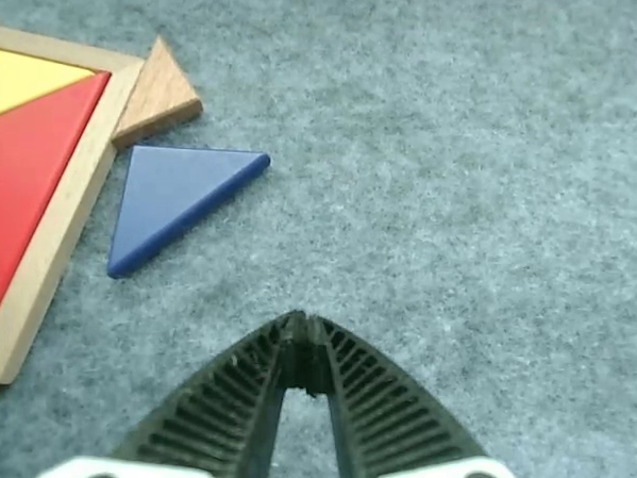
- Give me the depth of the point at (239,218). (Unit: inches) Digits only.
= 6.7
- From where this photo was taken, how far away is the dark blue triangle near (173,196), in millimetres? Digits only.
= 162
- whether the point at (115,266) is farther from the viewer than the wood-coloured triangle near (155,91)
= Nope.
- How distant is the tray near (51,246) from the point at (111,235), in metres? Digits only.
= 0.018
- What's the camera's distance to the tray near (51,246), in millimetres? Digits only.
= 156
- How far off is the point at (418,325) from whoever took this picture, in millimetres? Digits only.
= 156
